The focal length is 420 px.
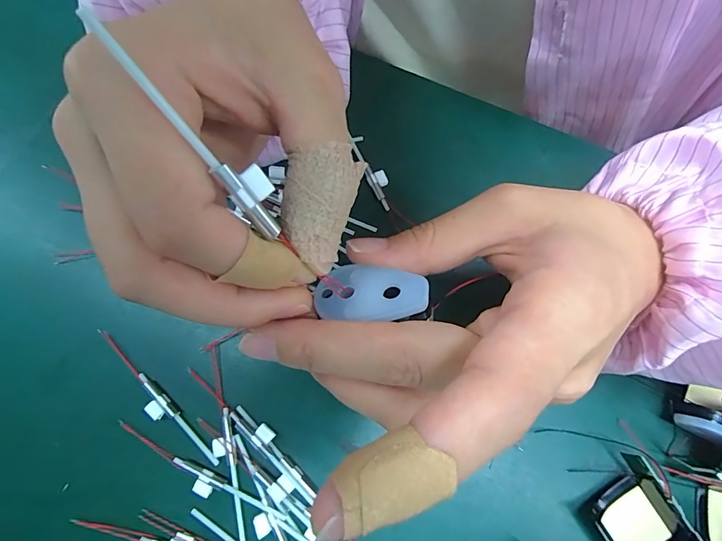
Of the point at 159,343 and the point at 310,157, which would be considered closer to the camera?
the point at 310,157

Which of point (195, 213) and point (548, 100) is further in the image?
point (548, 100)

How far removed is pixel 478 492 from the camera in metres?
0.20

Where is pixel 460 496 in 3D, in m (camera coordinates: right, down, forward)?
(0.048, 0.109, 0.201)

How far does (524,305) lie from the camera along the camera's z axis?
100mm

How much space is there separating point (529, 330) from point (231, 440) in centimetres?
16.4

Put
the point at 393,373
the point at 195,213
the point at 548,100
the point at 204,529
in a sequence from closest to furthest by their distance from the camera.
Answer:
the point at 195,213 → the point at 393,373 → the point at 204,529 → the point at 548,100

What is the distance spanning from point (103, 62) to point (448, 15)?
20.3cm

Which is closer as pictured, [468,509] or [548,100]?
[468,509]

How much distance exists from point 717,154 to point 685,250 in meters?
0.04

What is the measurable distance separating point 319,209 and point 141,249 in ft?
0.15

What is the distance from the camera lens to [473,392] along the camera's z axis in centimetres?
8.0

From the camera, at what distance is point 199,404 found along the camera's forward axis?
8.18 inches

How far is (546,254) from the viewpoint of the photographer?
0.11m

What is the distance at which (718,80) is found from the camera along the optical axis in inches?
8.85

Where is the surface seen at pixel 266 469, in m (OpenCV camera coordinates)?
(-0.046, 0.096, 0.201)

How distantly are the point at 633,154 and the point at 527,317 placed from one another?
0.10m

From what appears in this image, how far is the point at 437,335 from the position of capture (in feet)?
0.38

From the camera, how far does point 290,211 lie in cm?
11.5

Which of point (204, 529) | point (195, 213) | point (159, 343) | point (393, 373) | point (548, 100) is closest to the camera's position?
point (195, 213)

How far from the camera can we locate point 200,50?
103 mm

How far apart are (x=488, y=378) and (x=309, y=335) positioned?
55 millimetres

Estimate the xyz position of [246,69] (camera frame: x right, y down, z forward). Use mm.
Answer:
(-30, -53, 110)
